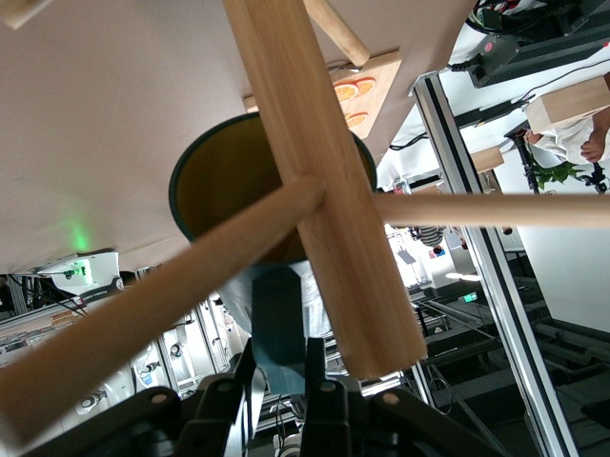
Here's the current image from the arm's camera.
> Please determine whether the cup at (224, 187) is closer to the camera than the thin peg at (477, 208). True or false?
false
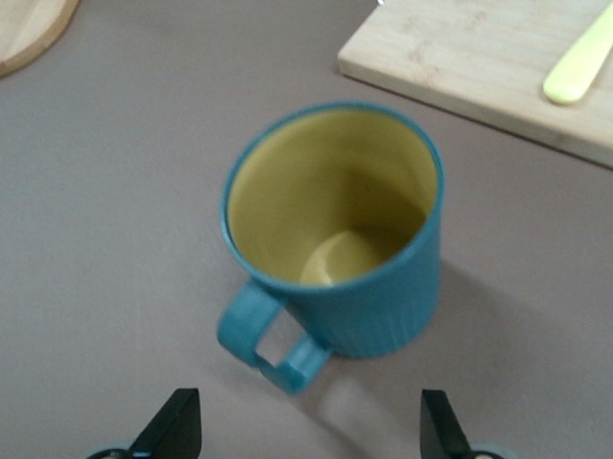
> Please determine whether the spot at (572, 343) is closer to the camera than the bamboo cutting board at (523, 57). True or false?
true
